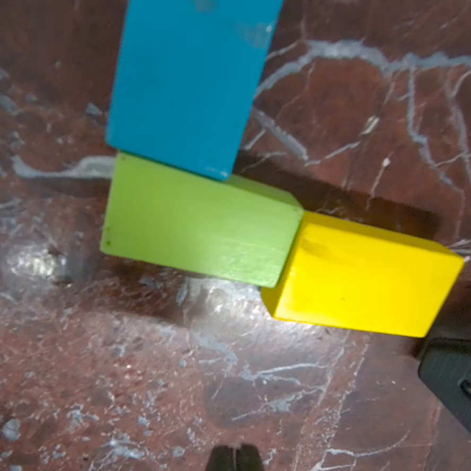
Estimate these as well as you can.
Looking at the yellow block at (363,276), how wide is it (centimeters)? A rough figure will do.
3
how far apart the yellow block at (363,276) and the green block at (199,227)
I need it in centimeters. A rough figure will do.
5
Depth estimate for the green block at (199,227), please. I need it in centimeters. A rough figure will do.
9
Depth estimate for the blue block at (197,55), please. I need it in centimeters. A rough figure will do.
7
